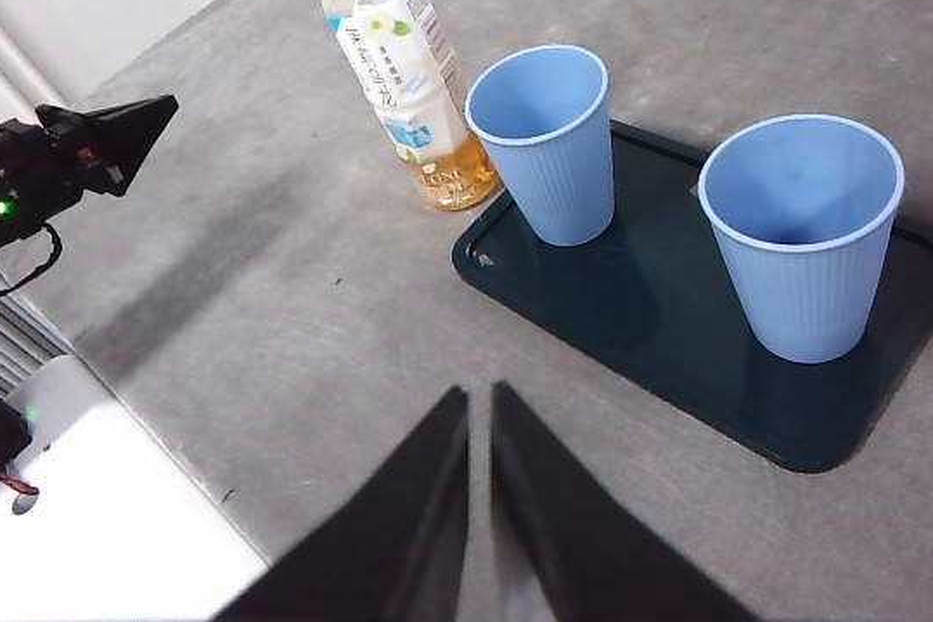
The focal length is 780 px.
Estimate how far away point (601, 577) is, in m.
0.072
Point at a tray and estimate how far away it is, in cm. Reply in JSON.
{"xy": [644, 298], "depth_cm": 45.4}
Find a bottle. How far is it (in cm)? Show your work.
Location: (379, 12)
Endpoints: (358, 79), (445, 38)
Span in pixels = √((445 - 358)² + (79 - 38)²) = 96 px
Physical span ≈ 5.8 cm
Distance from the camera = focal length × physical span / span in pixels = 780 × 5.8 / 96 = 47.1 cm
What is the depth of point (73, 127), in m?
0.479
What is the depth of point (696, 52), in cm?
58.5
